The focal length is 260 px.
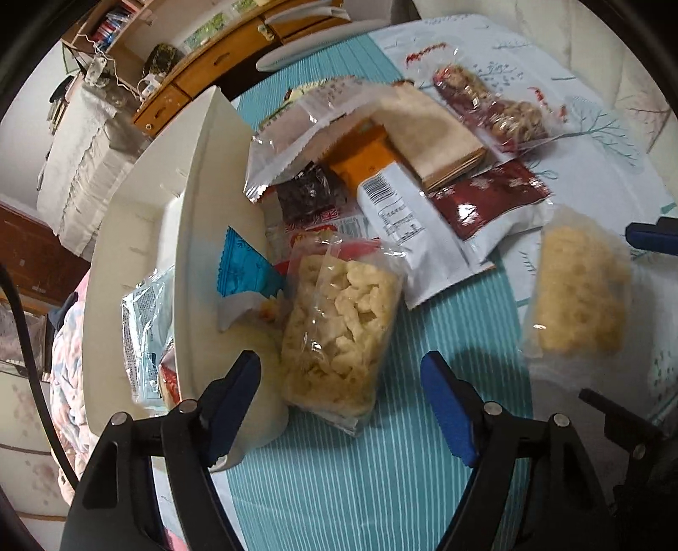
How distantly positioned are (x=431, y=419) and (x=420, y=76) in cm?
31.0

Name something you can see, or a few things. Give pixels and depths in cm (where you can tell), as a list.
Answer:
- maroon sachet [483, 198]: 13.4 cm
- clear nut bag [491, 106]
- tan paper packet [428, 131]: 16.1 cm
- pale blue packet [143, 313]: 21.6 cm
- barcode [379, 188]: 16.3 cm
- cream tray [203, 178]: 14.0 cm

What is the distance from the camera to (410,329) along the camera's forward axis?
0.495 ft

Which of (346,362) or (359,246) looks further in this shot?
(359,246)

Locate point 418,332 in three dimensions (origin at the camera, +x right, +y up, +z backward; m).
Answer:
(0.048, -0.027, -0.149)

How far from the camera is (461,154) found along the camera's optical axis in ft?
0.47

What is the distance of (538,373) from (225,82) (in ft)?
5.87

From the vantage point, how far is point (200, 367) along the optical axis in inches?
3.94

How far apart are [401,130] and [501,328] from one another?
15.9 cm

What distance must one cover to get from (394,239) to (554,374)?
0.13 metres

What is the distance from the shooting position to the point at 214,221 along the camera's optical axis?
0.14 metres

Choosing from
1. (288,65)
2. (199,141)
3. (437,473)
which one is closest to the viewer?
(437,473)

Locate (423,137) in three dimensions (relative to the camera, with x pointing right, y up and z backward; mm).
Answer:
(63, 110, -161)

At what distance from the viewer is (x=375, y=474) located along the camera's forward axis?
0.13 meters

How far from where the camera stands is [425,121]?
165 mm

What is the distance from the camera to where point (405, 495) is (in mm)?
122

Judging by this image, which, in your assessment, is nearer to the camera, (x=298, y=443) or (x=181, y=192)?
(x=298, y=443)

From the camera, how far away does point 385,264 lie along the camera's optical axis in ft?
0.48
